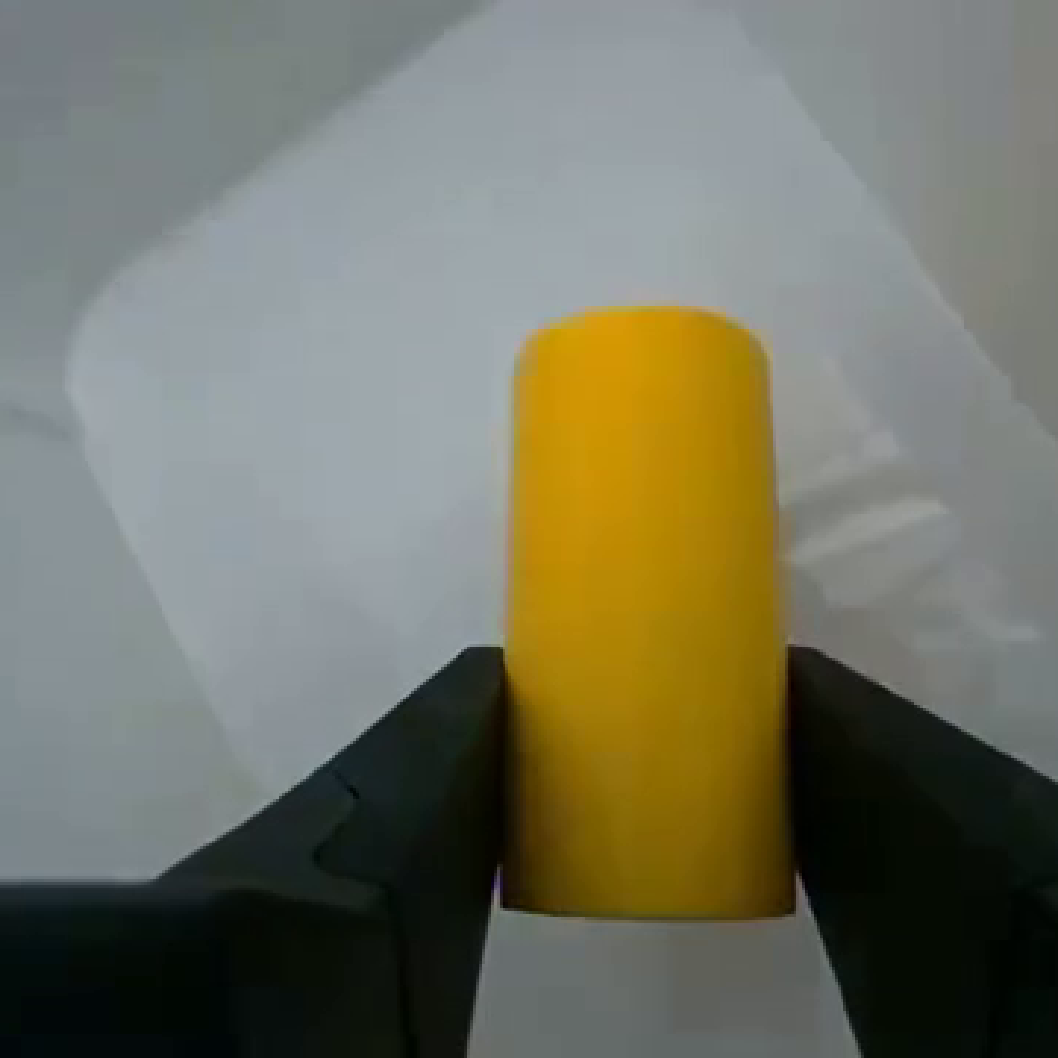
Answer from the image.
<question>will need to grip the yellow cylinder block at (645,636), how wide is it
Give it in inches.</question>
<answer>The breadth of the yellow cylinder block at (645,636) is about 1 in.</answer>
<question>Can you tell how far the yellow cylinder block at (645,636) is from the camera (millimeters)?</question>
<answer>The yellow cylinder block at (645,636) is at a depth of 90 mm.</answer>
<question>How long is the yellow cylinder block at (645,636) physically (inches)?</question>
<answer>The longest visible dimension of the yellow cylinder block at (645,636) is 2 in.</answer>
